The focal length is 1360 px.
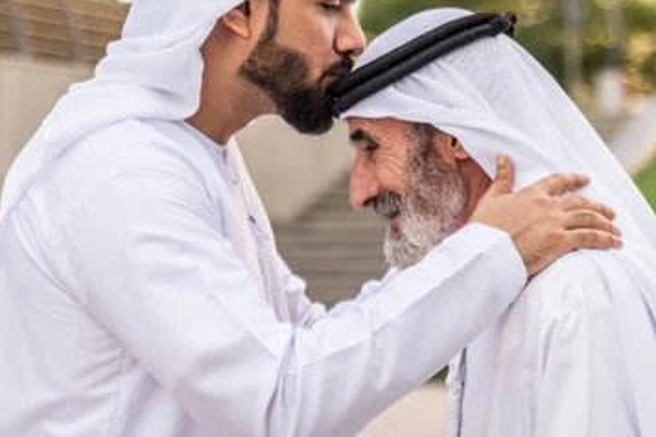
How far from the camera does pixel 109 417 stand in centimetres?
227

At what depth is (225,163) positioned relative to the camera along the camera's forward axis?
262 centimetres

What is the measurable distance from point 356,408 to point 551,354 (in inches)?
13.1

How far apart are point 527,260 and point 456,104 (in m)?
0.36

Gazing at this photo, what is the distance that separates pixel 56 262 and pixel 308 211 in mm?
15753

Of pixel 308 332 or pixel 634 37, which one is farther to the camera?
pixel 634 37

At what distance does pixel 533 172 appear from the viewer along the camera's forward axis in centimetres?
233

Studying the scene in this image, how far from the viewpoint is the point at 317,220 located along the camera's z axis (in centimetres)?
1758

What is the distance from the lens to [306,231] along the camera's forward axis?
16970 millimetres

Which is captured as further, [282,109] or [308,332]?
[282,109]

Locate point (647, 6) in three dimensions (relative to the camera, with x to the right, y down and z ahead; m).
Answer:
(9.41, -6.24, 40.13)

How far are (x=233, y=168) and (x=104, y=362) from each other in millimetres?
547

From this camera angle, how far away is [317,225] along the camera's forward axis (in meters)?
17.1

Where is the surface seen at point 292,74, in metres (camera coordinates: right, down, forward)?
(-0.07, -0.27, 2.52)

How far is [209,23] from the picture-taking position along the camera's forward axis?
2.39 m

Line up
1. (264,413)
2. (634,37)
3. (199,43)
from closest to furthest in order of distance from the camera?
(264,413) < (199,43) < (634,37)

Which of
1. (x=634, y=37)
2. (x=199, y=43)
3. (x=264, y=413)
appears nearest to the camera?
(x=264, y=413)

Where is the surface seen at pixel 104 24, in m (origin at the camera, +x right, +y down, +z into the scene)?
(-3.04, -2.63, 18.29)

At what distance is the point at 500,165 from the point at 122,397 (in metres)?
0.75

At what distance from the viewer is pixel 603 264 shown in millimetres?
2191

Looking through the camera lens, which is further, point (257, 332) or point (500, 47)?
point (500, 47)

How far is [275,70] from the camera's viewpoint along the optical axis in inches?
98.9

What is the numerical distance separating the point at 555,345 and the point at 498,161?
1.14ft
